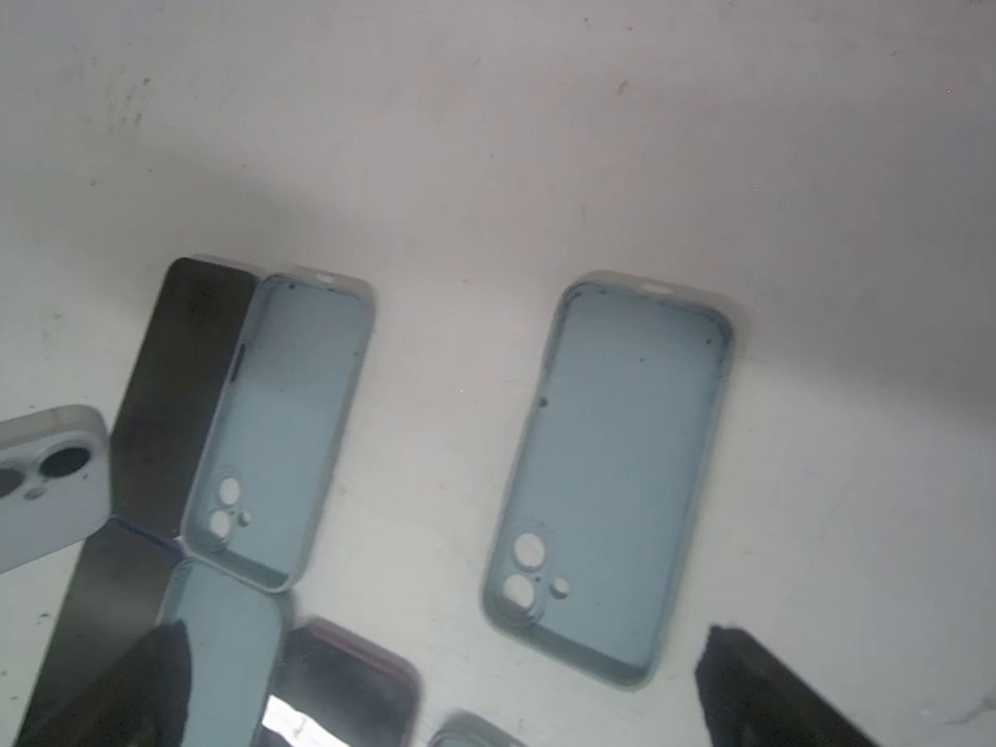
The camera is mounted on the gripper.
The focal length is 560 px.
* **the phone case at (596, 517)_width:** 0.073m.
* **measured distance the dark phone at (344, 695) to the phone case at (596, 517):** 0.139m.
